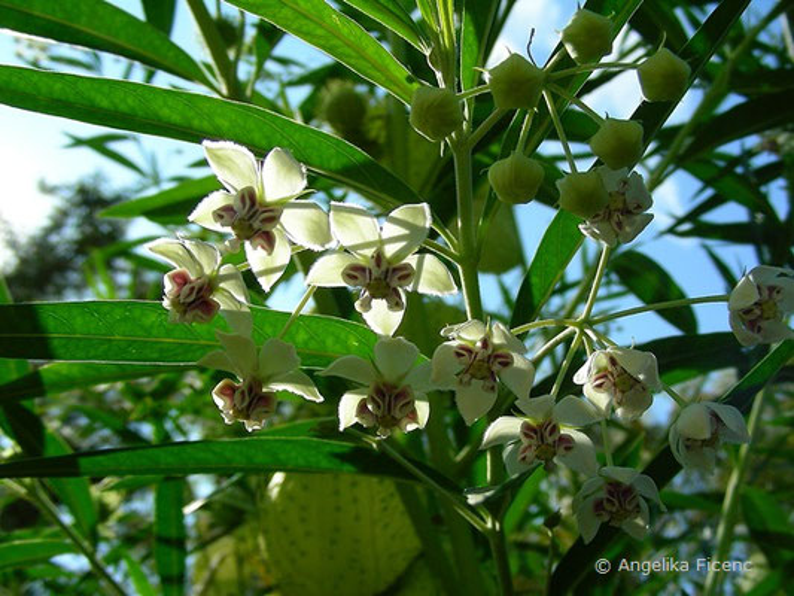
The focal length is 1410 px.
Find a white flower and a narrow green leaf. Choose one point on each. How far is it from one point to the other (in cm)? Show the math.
White flower: pixel (261, 207), depth ≈ 17.0 cm
Narrow green leaf: pixel (547, 267), depth ≈ 19.6 cm
Difference in the image plane ≈ 3.8 cm
Depth difference = 19.6 − 17.0 = 2.6 cm
Distance = √(difference in the image plane² + depth difference²) = √(3.8² + 2.6²) = 4.6 cm
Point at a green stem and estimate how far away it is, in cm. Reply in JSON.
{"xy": [659, 307], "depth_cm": 16.9}
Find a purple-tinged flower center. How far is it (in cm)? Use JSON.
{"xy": [379, 282], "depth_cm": 16.6}
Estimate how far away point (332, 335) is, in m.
0.186
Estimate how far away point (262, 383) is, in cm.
16.7
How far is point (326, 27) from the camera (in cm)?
18.4
